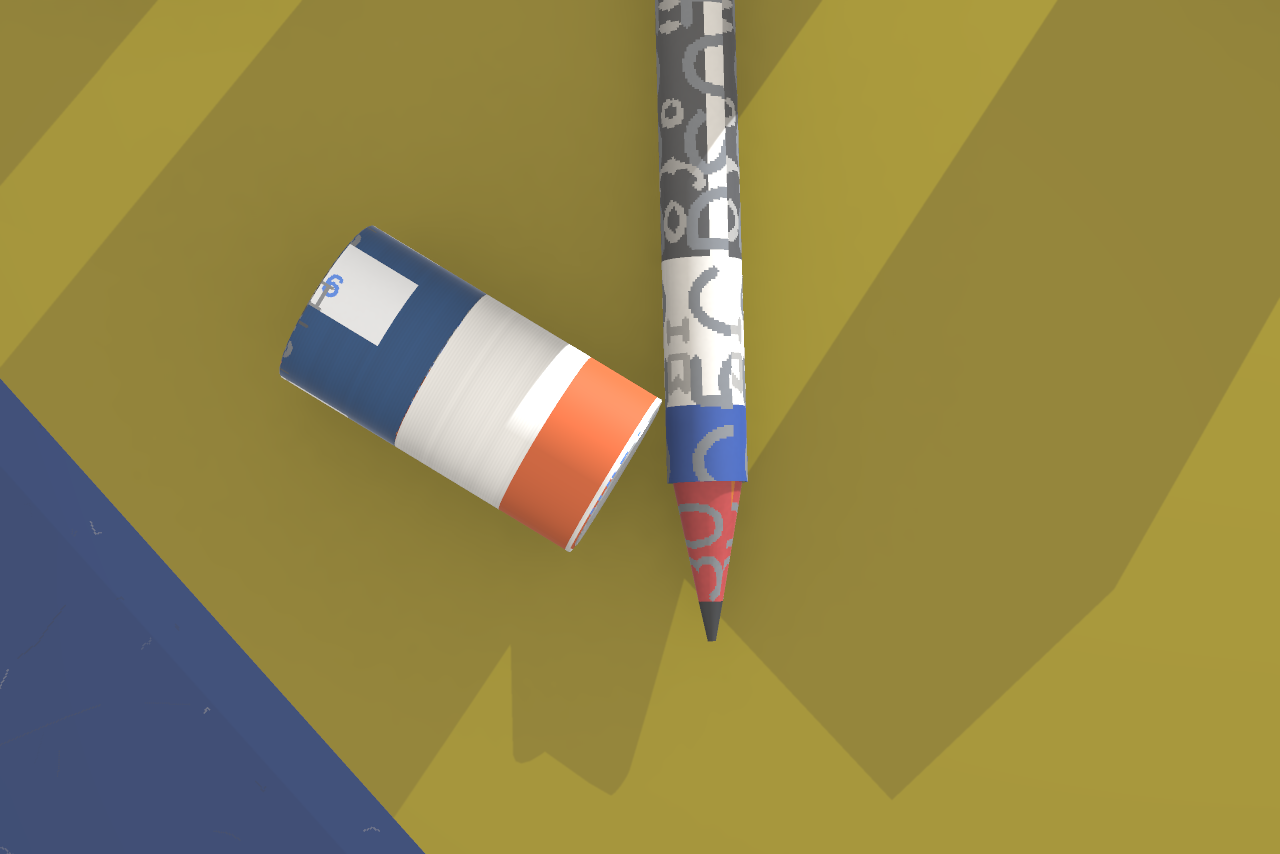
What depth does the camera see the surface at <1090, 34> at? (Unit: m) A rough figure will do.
0.36
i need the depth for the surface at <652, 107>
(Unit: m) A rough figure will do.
0.36
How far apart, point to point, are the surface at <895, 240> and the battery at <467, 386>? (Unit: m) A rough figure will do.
0.07
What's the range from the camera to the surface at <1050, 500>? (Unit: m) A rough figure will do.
0.35
